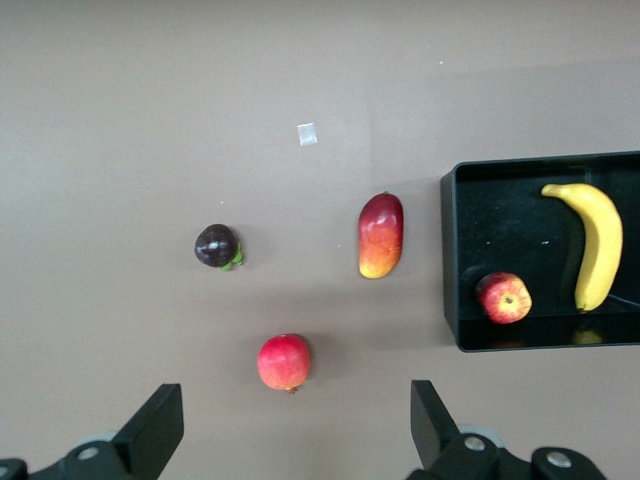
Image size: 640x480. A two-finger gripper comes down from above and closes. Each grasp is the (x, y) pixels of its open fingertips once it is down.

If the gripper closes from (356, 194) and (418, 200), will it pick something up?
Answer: No

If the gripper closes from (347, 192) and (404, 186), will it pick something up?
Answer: No

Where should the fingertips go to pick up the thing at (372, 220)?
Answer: [[351, 236], [408, 234]]

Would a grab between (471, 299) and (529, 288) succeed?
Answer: Yes

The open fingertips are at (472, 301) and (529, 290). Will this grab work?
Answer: Yes

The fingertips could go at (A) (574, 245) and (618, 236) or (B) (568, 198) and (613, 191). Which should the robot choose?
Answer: A

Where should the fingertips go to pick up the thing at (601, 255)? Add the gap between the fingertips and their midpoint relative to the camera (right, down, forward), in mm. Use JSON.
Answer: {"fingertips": [[567, 253], [625, 236]], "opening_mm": 83, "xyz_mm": [393, 1, 553]}

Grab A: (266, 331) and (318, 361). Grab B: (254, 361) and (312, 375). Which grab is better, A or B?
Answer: B

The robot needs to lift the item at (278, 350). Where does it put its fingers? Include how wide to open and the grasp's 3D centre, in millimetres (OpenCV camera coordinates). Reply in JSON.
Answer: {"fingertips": [[256, 350], [313, 370]], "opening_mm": 90, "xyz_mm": [-56, 172, 572]}

